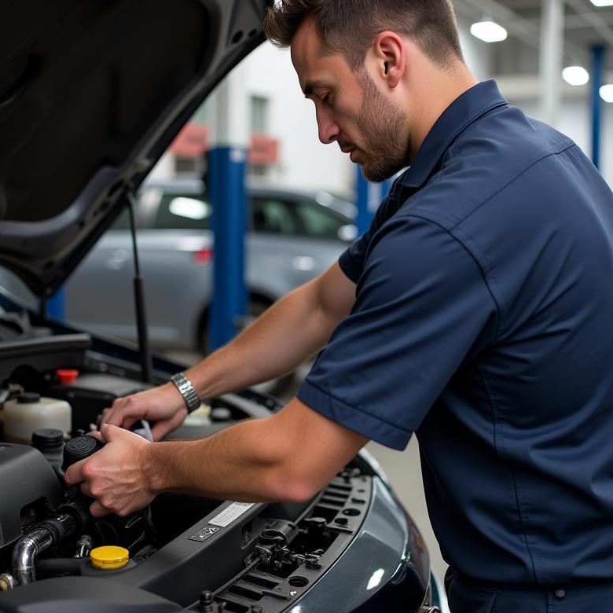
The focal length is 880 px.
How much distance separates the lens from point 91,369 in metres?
2.29

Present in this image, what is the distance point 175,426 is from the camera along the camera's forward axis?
180 centimetres

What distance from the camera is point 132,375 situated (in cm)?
233

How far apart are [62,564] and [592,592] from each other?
0.76 metres

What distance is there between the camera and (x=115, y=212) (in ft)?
7.53

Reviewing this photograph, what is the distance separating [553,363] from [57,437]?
2.90ft

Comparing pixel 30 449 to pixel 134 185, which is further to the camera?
pixel 134 185

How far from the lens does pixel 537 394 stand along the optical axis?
3.96 ft

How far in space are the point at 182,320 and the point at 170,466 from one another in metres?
4.94

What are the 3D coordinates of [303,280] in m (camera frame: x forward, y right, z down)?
(5.94, -0.02, -0.17)

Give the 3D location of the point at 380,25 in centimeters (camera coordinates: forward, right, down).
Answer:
(131, 11, -41)

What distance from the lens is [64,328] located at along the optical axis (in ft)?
7.83

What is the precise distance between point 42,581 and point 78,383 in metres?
0.97

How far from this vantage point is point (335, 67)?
4.41 ft

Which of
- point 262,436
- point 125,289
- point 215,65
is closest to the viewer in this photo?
point 262,436

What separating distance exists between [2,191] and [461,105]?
113 centimetres

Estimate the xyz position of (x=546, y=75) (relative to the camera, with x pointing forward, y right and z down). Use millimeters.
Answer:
(11041, 2952, -2839)

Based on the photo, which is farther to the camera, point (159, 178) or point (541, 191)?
point (159, 178)

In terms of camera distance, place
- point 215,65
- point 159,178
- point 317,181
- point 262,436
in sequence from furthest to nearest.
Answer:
point 317,181
point 159,178
point 215,65
point 262,436

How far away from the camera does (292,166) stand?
12792mm

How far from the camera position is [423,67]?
4.40 ft

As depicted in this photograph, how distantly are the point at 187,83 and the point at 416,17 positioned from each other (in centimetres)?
85

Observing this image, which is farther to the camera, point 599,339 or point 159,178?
point 159,178
